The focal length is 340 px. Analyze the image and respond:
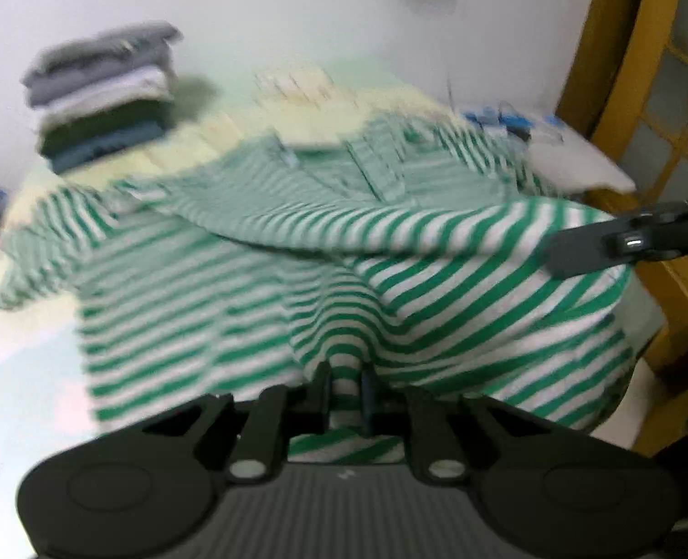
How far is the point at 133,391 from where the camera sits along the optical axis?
0.20 m

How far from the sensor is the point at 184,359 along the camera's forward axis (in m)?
0.22

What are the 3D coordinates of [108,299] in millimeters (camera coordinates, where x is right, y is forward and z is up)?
(-204, 242, -16)

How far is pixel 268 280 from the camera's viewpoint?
0.26 meters

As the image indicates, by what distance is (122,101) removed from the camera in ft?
1.12

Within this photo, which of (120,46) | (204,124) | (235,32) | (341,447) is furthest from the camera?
(235,32)

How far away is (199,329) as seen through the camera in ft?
0.76

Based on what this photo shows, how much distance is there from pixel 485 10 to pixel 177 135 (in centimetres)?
86.1

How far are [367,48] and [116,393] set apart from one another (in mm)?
821

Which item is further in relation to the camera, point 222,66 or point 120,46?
point 222,66

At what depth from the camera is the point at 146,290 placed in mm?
252

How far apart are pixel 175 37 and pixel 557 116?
1.40 m

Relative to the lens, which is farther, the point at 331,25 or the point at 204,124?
the point at 331,25

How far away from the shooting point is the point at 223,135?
0.43 m

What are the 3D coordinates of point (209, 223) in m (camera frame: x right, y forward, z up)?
(-0.118, 0.278, 0.049)

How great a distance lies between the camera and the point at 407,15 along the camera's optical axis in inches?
24.68

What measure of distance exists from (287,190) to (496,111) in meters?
0.93

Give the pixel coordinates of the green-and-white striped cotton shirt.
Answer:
[430, 276]
